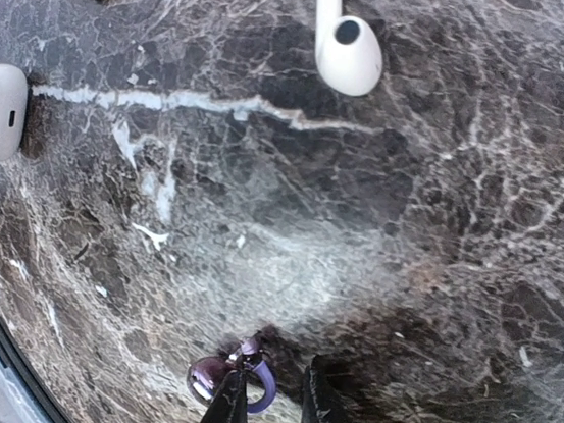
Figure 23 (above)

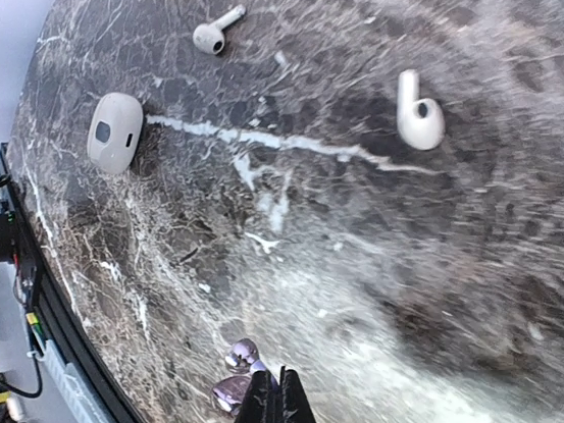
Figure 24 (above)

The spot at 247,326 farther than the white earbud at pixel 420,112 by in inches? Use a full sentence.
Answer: From the camera, the spot at 247,326 is more distant than the white earbud at pixel 420,112 by 2.2 inches.
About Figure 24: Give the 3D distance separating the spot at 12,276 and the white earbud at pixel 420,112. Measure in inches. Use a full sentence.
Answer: The Euclidean distance from the spot at 12,276 to the white earbud at pixel 420,112 measures 20.9 inches.
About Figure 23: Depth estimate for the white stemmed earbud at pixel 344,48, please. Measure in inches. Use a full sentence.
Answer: Seen from the camera, the white stemmed earbud at pixel 344,48 lies at a depth of 2.5 inches.
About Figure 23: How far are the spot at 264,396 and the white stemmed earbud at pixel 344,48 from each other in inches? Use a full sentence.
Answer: The actual distance between the spot at 264,396 and the white stemmed earbud at pixel 344,48 is close to 3.9 inches.
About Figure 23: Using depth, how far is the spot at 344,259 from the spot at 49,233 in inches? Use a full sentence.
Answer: In the real scene, the spot at 344,259 and the spot at 49,233 are separated by 5.8 inches, point to point.
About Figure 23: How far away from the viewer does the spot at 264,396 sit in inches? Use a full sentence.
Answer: In camera coordinates, the spot at 264,396 has a depth of 4.0 inches.
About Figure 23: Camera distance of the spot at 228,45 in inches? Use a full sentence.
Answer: Along the camera's viewing axis, the spot at 228,45 is 3.7 inches out.
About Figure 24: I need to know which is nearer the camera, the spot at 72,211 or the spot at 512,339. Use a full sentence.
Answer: Between the spot at 72,211 and the spot at 512,339, the one closer to the camera is the spot at 512,339.
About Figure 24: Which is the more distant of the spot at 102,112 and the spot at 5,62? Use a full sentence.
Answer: Measured from the camera, the farther of the spot at 102,112 and the spot at 5,62 is the spot at 5,62.
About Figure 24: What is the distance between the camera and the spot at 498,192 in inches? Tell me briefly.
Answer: The camera depth at the spot at 498,192 is 4.2 inches.
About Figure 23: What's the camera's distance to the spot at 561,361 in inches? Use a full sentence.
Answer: The distance between the camera and the spot at 561,361 comes out to 2.5 inches.
